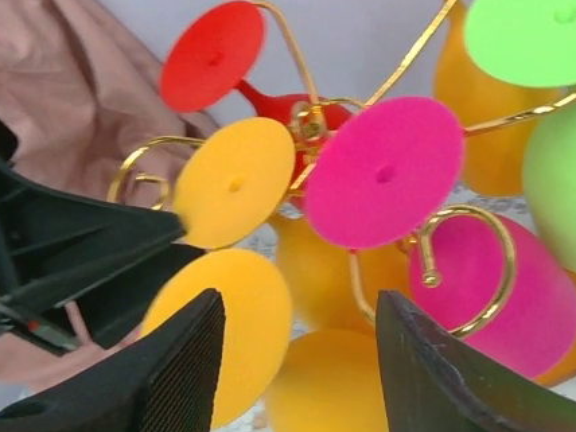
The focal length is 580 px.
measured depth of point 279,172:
26.0 cm.
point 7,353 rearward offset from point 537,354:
40.4 cm.
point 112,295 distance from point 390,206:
17.4 cm.
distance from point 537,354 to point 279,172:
17.3 cm.
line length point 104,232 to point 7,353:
52.6 cm.
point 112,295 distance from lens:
32.1 cm.
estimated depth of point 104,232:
28.1 cm.
